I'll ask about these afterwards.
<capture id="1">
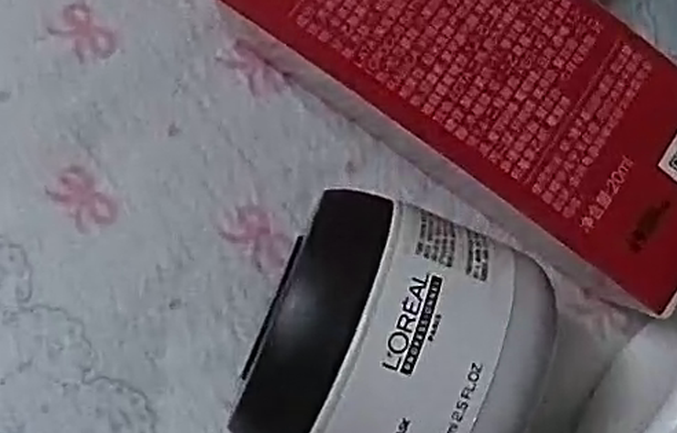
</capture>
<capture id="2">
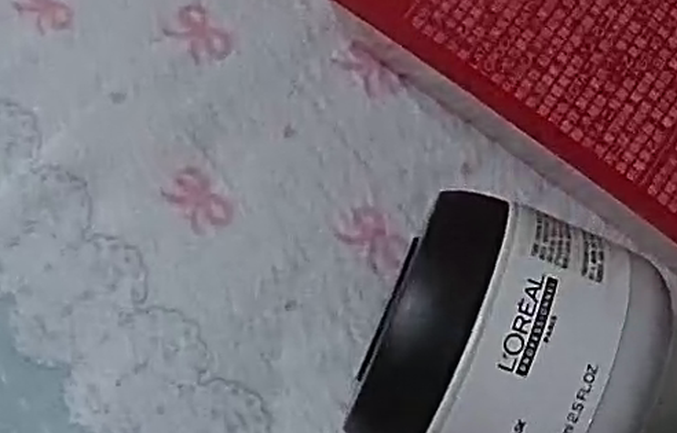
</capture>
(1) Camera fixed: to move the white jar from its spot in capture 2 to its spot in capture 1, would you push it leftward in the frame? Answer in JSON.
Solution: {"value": "yes"}
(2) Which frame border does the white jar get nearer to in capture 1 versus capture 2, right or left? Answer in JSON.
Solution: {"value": "left"}
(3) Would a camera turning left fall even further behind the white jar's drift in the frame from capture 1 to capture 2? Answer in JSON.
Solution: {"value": "yes"}
